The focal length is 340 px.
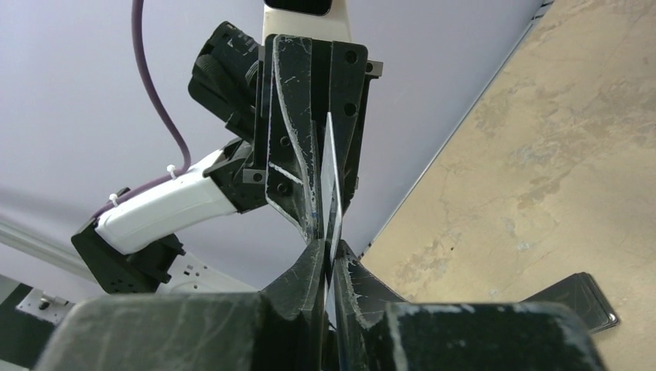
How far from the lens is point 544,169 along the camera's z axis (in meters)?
0.447

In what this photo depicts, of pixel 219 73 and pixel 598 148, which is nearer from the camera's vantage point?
pixel 219 73

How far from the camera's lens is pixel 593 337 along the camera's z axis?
0.980ft

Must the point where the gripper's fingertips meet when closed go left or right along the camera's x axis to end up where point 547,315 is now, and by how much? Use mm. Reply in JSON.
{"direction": "right", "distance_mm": 23}

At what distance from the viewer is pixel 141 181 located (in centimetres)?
70.4

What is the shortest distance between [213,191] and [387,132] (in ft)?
1.652

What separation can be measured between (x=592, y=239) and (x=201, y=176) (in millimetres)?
408

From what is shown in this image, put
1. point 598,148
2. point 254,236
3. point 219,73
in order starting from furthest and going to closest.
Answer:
point 254,236 > point 598,148 > point 219,73

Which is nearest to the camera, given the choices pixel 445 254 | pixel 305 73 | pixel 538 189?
pixel 305 73

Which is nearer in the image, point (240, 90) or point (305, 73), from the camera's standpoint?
point (305, 73)

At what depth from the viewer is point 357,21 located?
0.681m

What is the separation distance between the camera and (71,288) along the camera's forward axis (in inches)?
33.57

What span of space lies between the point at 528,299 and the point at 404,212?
1.195ft

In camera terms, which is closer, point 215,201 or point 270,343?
point 270,343

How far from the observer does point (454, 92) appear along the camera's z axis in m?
0.755

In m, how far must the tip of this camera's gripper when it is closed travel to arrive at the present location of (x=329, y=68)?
0.111

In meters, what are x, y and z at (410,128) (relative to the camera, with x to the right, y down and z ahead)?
(0.173, -0.140, 0.766)

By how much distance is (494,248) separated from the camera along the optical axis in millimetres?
451

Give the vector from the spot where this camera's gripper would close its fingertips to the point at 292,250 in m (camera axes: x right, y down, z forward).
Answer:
(-0.099, 0.120, 0.659)

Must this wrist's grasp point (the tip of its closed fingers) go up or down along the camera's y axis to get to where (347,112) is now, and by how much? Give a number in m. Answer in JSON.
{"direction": "up", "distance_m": 0.071}

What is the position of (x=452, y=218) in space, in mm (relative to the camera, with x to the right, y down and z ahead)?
(198, 47, 563)

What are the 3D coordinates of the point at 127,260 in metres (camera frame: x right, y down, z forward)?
(-0.253, 0.086, 0.407)

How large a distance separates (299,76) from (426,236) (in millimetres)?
472

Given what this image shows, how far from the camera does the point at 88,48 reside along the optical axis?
0.612m

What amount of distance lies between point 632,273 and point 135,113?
0.788 meters

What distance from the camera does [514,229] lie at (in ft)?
1.434

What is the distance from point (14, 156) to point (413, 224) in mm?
798
